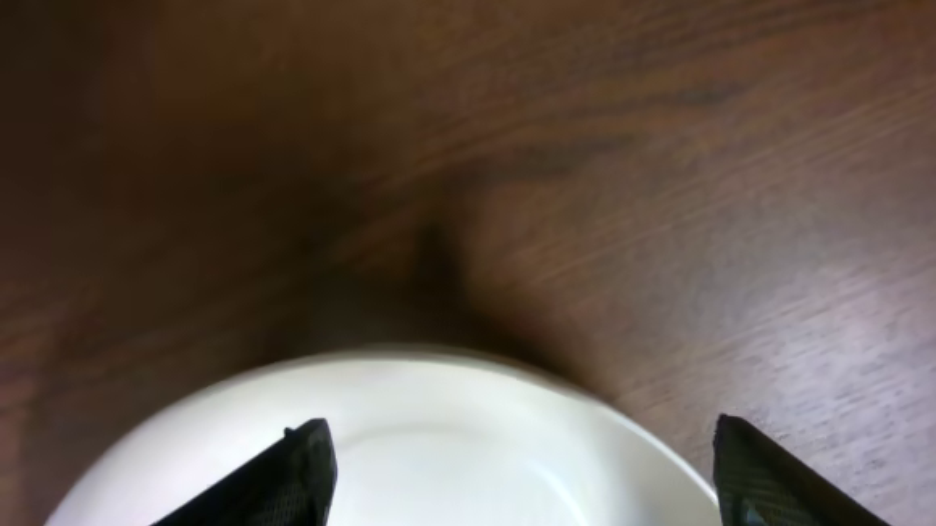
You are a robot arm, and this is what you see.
Where does the white bowl @ [436, 468] sit laterally compared with the fingertips, in cm?
Answer: 2.5 centimetres left, approximately.
How far ahead of the fingertips is the white bowl @ [436, 468], measured along the gripper's pointing direction, in cm?
Answer: 5.7 centimetres ahead.
Point the gripper at the white bowl @ [436, 468]: going by the camera picture, up or down?
Answer: Head down to aim at the white bowl @ [436, 468].
